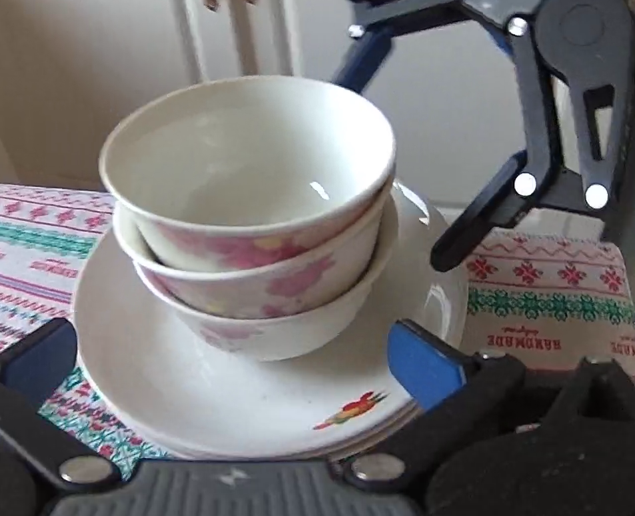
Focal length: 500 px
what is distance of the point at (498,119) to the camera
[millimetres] about 748 millimeters
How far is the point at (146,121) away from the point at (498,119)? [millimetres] about 689 millimeters
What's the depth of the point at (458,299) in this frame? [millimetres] about 211 millimeters
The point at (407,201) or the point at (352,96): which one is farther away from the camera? the point at (407,201)
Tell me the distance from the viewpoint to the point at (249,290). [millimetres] about 154 millimeters
